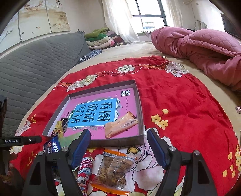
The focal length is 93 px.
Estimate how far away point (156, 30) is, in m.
0.548
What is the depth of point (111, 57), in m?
0.814
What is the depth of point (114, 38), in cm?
179.1
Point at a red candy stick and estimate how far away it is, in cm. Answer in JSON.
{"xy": [84, 170], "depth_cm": 13.3}
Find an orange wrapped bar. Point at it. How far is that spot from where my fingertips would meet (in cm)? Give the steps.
Where the fingertips would meet: pixel (120, 130), depth ≈ 12.9 cm
Orange wrapped bar: pixel (121, 126), depth ≈ 19.7 cm
Ahead = object depth - fingertip depth = 19.7 - 12.9 = 6.8 cm
Right of the fingertips ≈ 0.3 cm
Down from the fingertips ≈ 0.8 cm
Total distance = √(ahead² + right² + down²) = √(6.8² + 0.3² + 0.8²) = 6.9 cm
